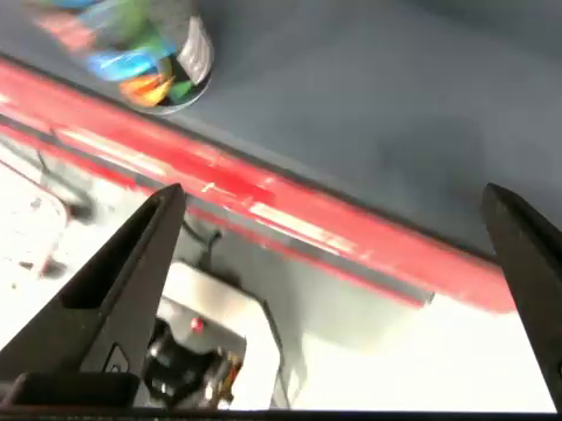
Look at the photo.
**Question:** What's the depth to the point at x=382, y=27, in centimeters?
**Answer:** 27 cm

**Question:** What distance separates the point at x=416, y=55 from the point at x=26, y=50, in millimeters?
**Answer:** 275 mm

